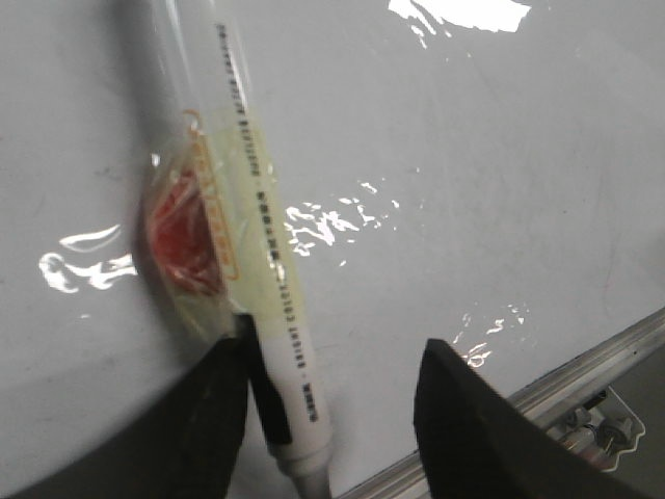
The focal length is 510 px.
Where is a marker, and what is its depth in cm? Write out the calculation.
Position in the image: (197, 38)
Edge pixels: (216, 255), (286, 236)
Size in pixels = √((286 − 216)² + (255 − 236)²) = 73 px
Real size ≈ 1.5 cm
Distance = focal length × real size ÷ size in pixels = 510 × 1.5 ÷ 73 = 10.5 cm
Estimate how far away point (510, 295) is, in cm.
21.3
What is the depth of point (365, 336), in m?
0.16
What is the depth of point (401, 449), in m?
0.17
